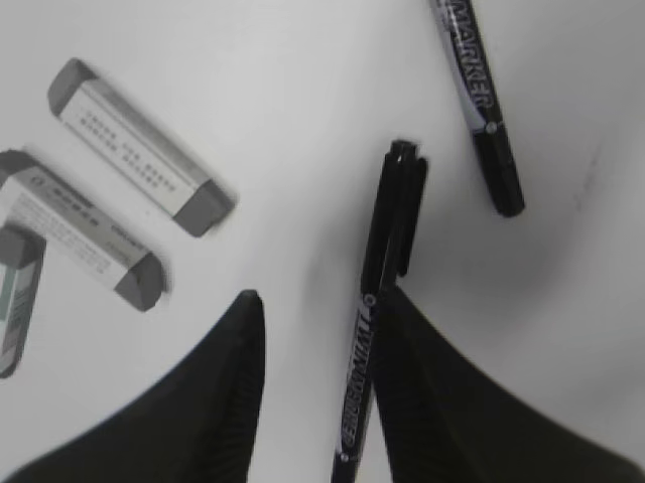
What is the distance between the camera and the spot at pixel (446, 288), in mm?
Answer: 165 mm
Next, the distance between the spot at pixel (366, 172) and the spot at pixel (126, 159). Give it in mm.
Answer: 73 mm
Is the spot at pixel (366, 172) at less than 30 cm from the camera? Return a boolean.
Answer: true
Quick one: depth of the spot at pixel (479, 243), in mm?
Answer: 159 mm
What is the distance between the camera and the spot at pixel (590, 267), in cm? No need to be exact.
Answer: 16 cm
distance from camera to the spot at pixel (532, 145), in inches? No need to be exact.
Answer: 6 in
